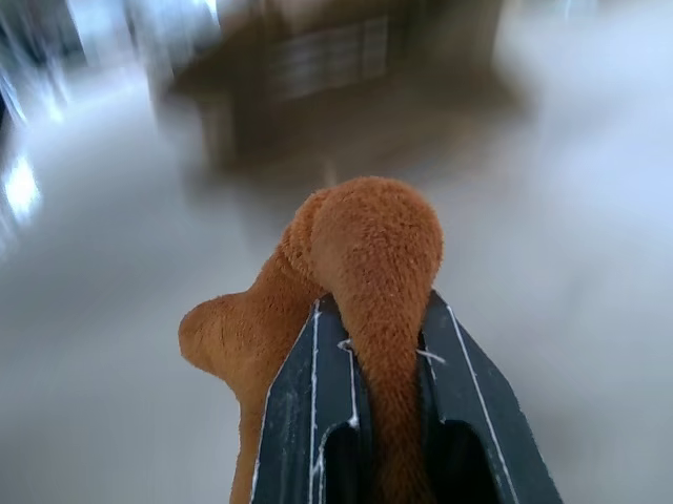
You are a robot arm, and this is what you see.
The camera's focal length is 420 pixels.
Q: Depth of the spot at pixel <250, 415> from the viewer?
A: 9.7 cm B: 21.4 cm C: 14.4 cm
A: A: 9.7 cm
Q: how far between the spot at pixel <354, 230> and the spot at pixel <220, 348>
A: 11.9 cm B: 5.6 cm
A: B: 5.6 cm
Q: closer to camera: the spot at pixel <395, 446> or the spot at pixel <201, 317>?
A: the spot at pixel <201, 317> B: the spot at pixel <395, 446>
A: B: the spot at pixel <395, 446>
